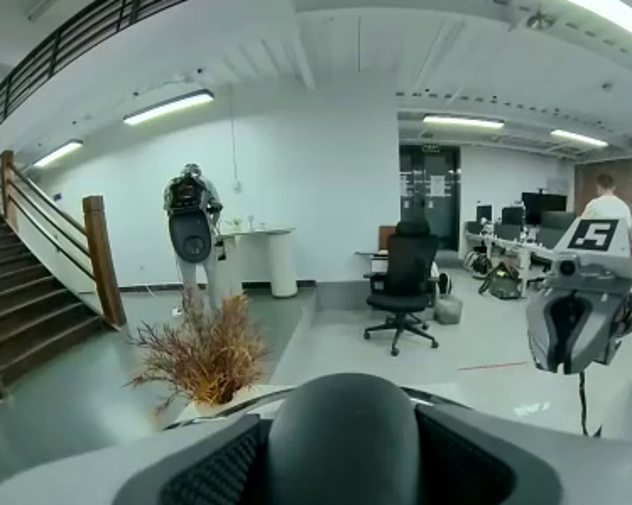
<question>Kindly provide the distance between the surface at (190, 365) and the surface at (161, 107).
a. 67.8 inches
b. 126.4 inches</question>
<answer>b. 126.4 inches</answer>
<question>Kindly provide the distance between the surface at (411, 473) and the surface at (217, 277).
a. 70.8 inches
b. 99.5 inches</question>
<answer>b. 99.5 inches</answer>
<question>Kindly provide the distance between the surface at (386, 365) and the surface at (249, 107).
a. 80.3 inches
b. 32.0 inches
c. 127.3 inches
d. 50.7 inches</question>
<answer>c. 127.3 inches</answer>
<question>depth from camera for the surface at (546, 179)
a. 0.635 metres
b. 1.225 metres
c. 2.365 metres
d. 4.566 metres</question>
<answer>d. 4.566 metres</answer>
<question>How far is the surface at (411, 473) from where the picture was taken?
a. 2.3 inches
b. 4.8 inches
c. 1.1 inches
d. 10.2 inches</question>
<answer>a. 2.3 inches</answer>
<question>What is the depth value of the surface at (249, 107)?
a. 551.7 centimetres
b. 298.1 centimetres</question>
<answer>b. 298.1 centimetres</answer>
